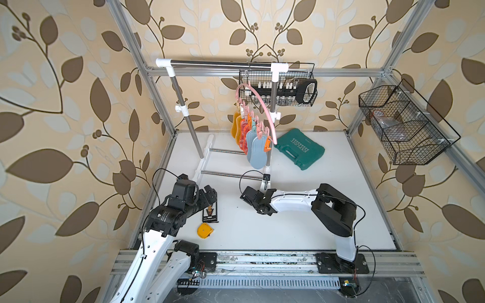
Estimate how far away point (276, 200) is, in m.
0.63
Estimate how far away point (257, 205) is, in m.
0.71
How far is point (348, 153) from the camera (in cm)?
111.9
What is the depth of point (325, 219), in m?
0.49
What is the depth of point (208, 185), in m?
0.69
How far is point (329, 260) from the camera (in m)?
0.75
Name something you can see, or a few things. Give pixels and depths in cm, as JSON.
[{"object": "yellow tape measure", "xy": [204, 231], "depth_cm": 82.4}]
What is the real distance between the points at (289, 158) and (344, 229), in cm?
61.2
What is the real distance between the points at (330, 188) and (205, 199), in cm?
40.9
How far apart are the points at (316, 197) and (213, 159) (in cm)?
70.0
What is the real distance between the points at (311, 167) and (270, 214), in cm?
44.4
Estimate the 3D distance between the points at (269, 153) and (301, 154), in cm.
24.3
